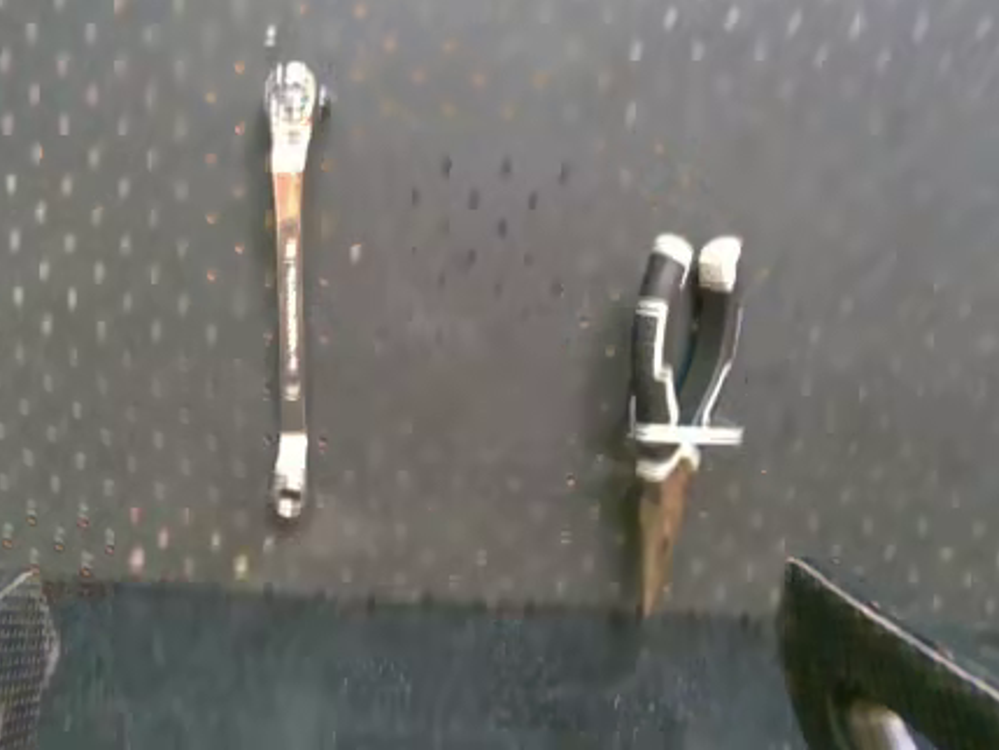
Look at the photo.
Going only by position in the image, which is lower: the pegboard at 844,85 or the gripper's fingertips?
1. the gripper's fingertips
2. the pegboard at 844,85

1. the gripper's fingertips

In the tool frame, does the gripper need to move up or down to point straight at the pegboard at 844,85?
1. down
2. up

2. up

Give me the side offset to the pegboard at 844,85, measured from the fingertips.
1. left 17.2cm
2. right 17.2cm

2. right 17.2cm

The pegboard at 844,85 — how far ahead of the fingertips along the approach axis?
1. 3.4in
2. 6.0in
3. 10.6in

3. 10.6in

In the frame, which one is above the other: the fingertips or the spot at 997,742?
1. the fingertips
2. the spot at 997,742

1. the fingertips

